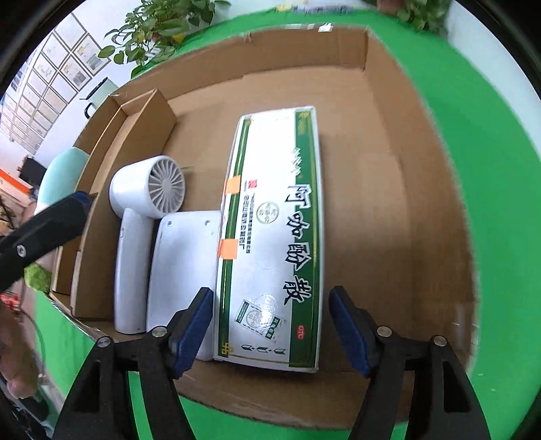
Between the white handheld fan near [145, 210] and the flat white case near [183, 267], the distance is 5.2 centimeters.
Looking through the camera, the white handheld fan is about 13.2 centimeters away.
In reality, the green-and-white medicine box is 6.3 centimeters wide.
